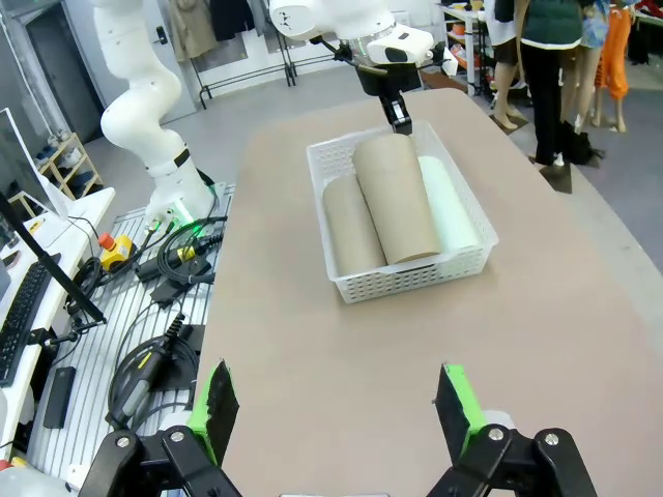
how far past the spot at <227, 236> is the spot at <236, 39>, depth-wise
~262.3 cm
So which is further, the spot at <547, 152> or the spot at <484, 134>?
the spot at <547, 152>
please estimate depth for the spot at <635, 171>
~176.6 cm
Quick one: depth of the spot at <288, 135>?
~87.7 cm
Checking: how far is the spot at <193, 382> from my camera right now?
~60.1 cm
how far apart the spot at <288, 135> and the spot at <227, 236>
~36.2 cm
